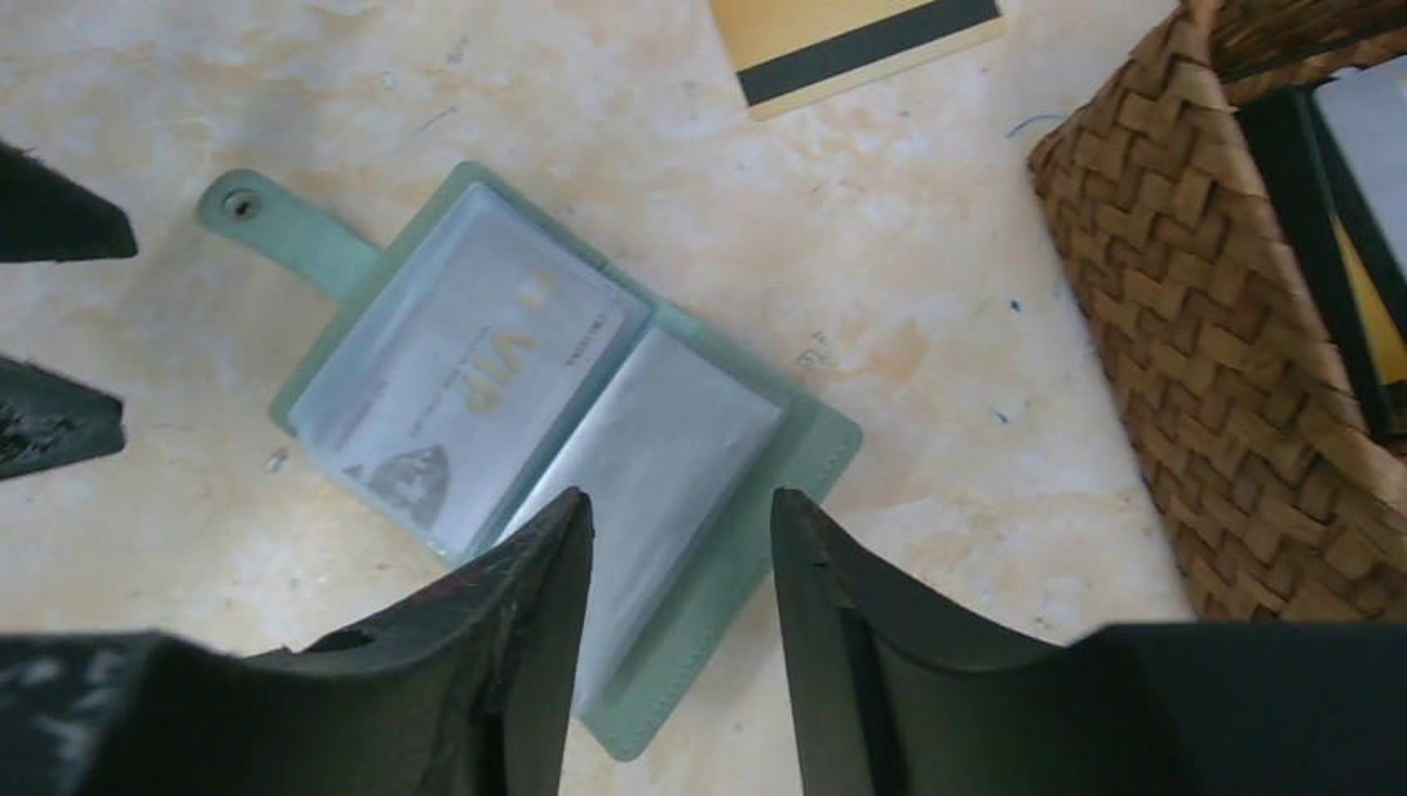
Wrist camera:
- the pale grey-white credit card at (495,327) width: 3.7 inches
- measured depth of the woven basket: 6.0 inches
- range the woven basket at (1276,488) to the pale grey-white credit card at (495,327): 7.8 inches
